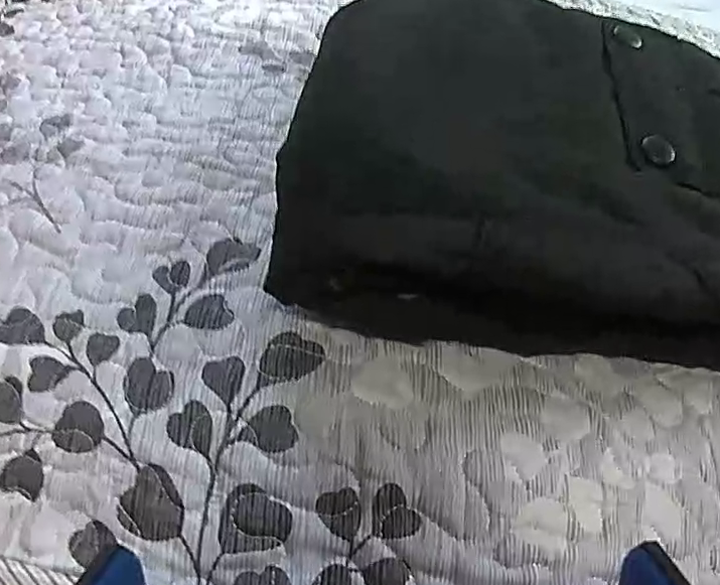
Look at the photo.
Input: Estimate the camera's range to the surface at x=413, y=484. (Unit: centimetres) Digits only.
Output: 21.0
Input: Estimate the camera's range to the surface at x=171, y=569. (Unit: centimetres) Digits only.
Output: 18.6
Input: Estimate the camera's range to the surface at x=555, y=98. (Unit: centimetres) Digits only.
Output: 26.4
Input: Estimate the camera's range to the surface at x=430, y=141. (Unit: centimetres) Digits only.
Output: 24.6
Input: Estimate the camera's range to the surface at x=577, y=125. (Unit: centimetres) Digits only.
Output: 25.6
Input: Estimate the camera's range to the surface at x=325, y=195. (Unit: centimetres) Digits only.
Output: 24.2
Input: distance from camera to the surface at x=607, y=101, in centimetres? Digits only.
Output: 26.6
